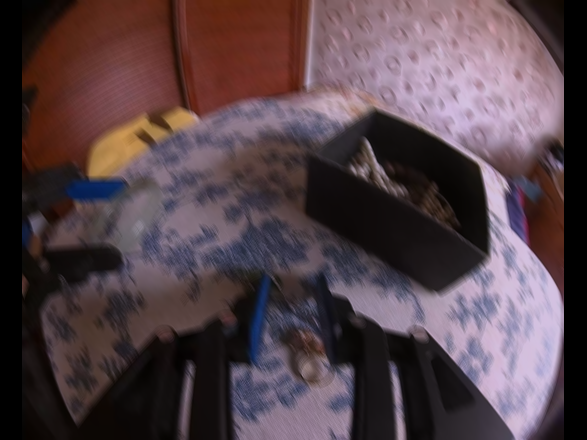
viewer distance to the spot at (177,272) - 0.132 meters
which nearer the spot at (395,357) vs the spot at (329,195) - The spot at (395,357)
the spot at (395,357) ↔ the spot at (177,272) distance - 0.142 meters
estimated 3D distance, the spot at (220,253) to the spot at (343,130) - 0.128 meters
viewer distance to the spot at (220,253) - 0.142 meters
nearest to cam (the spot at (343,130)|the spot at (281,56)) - The spot at (343,130)
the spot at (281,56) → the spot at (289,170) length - 1.124 meters
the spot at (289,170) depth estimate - 0.197 meters
